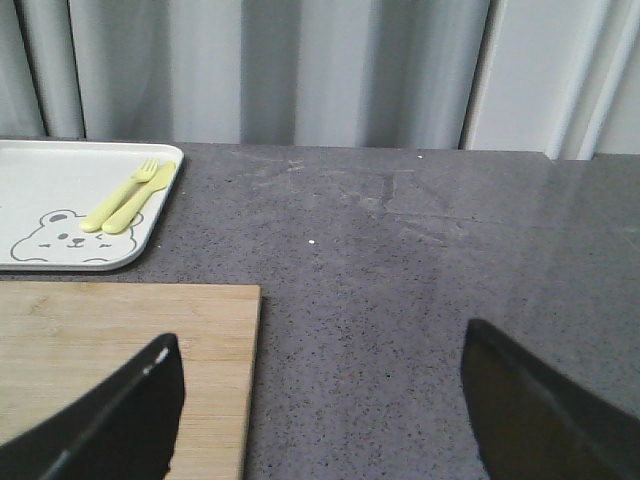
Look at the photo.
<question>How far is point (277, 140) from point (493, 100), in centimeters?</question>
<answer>30.7</answer>
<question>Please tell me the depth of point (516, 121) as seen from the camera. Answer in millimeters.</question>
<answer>696</answer>
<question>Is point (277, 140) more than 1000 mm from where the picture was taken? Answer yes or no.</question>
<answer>no</answer>
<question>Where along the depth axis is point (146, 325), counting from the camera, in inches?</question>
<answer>14.9</answer>
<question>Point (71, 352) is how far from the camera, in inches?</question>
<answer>13.9</answer>
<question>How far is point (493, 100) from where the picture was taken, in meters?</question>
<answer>0.679</answer>
